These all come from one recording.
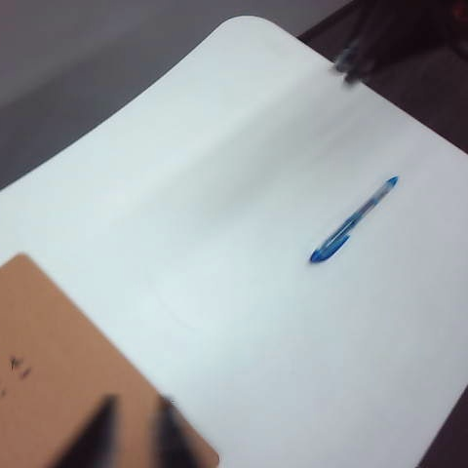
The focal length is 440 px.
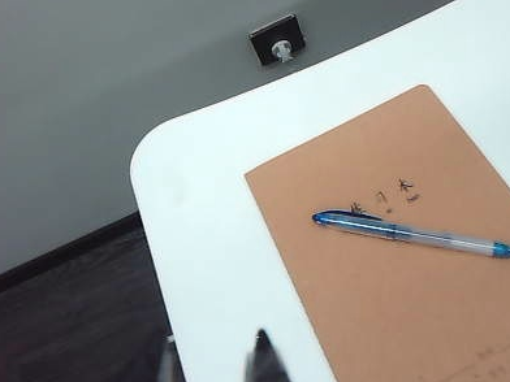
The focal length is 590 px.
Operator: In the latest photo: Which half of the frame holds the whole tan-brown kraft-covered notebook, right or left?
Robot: Right
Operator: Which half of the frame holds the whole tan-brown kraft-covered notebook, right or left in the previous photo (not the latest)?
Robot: Left
